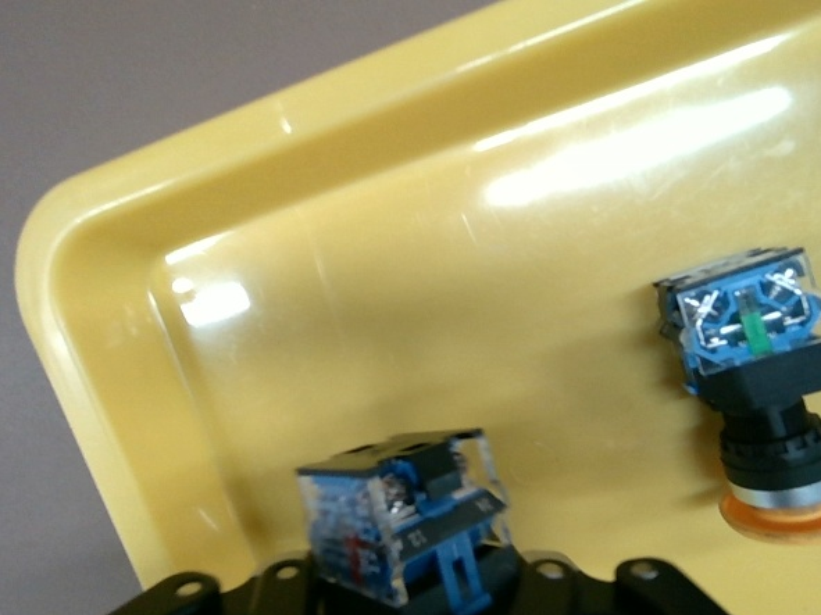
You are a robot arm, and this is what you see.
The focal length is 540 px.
Q: What left-right and up-down translation of the end effector aligns it with the yellow tray at (421, 239), leaving depth alone? Report lengths in mm.
A: 2 mm right / 89 mm up
Q: Determine if the end effector, advanced 50 mm along its pointing direction, would still be short of the yellow tray at (421, 239). Yes or no?
A: no
